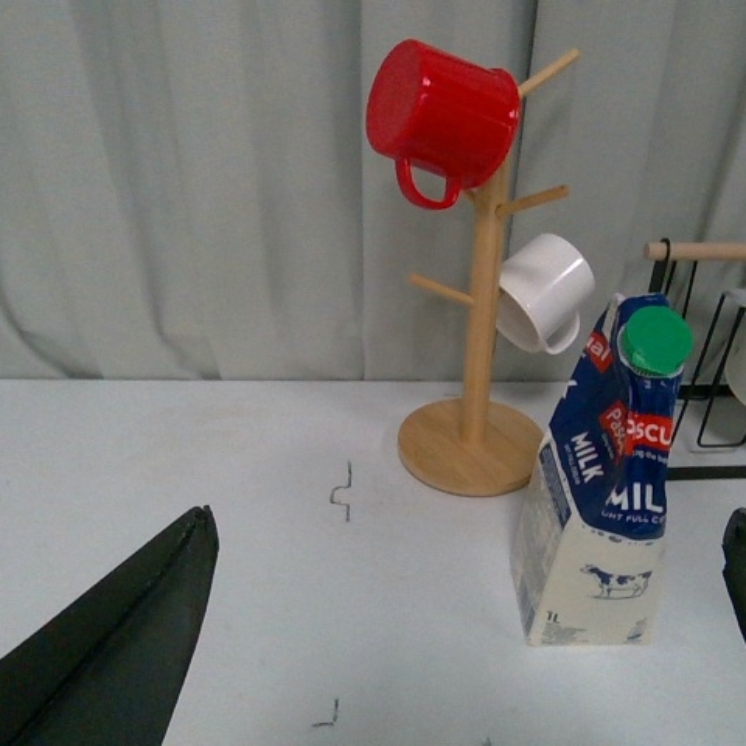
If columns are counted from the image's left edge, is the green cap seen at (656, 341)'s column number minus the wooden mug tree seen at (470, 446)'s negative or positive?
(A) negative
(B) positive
(B) positive
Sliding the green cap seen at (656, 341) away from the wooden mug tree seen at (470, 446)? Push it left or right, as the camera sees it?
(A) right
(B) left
(A) right
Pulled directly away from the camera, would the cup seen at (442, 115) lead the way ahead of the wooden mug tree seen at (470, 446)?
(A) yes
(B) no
(B) no
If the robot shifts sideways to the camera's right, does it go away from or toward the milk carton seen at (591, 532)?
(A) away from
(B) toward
(B) toward
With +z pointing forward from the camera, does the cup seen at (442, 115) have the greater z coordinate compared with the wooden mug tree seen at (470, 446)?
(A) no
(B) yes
(A) no
